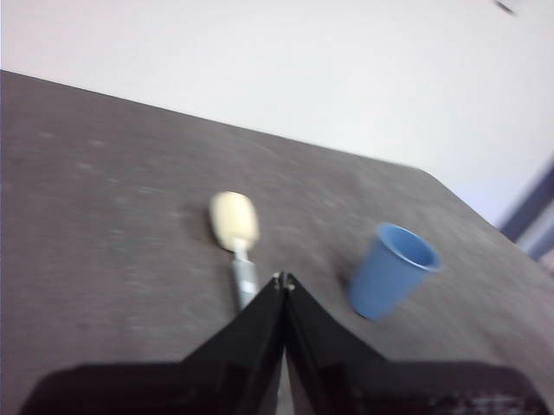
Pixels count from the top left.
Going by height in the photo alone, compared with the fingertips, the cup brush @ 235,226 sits higher.
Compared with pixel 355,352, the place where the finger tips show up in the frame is higher.
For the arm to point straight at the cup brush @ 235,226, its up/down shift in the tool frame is 0.119 meters down.
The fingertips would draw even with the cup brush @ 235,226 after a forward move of 0.338 meters.
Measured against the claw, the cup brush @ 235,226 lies left.
